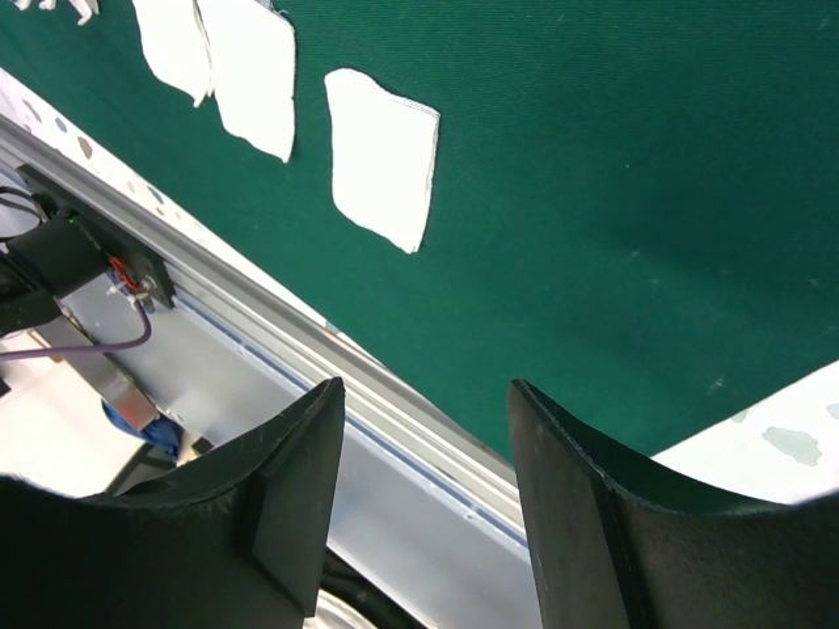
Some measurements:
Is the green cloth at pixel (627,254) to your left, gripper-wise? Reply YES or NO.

NO

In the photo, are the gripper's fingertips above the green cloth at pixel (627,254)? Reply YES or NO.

NO

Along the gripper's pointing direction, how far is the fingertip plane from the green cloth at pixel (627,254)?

0.043 m

